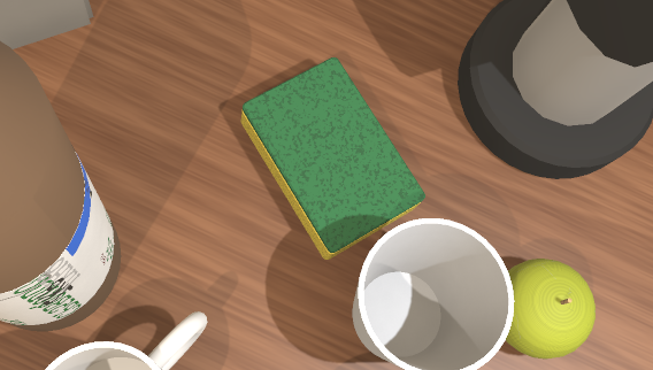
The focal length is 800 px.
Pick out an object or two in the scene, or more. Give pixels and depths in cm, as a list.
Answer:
- cup [433, 299]: 51.3 cm

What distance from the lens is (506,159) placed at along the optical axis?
54.0 cm

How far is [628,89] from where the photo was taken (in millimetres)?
467

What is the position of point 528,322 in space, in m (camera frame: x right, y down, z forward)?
(0.117, 0.080, 0.472)

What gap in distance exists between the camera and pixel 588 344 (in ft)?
1.719

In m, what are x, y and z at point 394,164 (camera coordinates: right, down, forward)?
(0.043, -0.013, 0.506)

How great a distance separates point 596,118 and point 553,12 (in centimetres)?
8.6

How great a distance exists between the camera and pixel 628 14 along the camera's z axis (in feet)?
1.221

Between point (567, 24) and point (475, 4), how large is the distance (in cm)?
13.7

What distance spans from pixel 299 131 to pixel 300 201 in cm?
4.5

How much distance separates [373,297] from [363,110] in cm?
11.8

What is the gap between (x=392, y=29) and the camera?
1.851 ft

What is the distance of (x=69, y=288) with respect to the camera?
393 mm

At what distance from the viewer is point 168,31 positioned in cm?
54.0

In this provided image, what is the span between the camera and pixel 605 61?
0.441 meters
